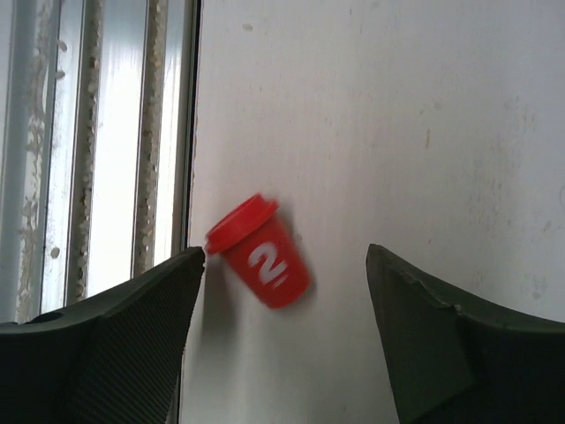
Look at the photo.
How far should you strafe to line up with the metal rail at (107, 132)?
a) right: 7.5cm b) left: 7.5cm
b
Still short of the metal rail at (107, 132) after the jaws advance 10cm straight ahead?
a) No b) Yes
a
